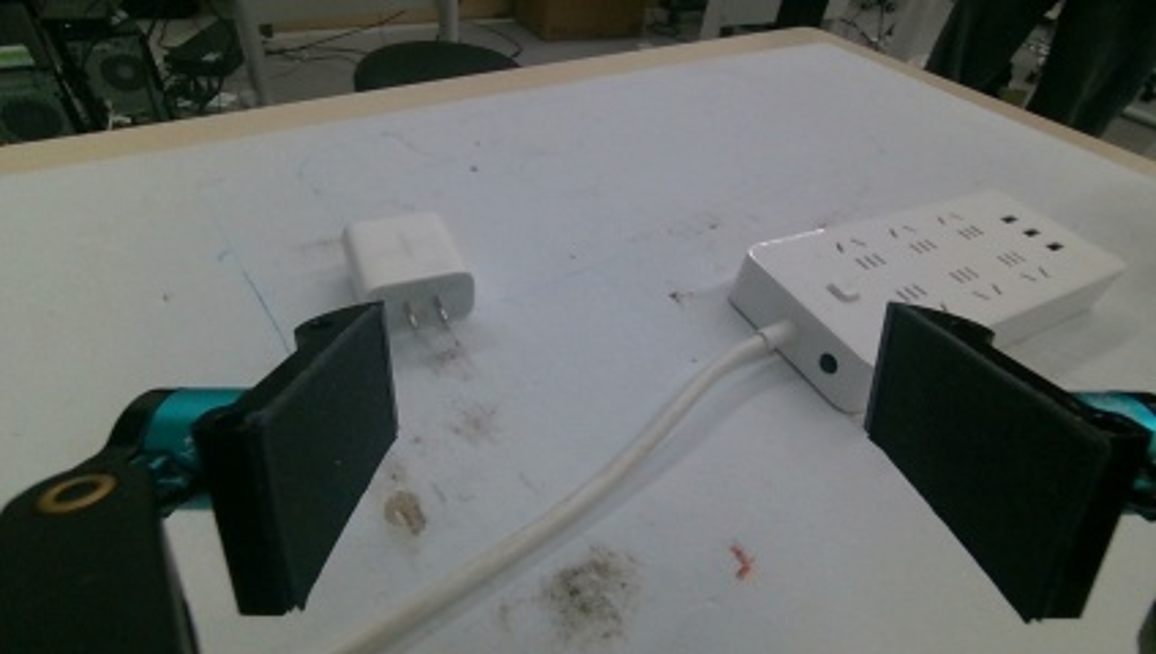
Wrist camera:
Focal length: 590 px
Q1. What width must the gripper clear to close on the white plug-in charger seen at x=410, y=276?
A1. 4.5 centimeters.

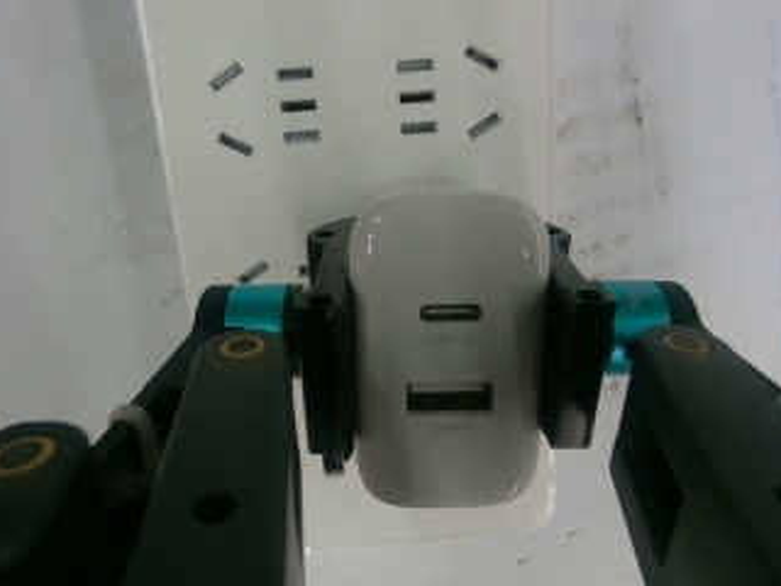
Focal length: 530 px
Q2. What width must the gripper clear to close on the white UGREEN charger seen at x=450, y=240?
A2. 3.2 centimeters.

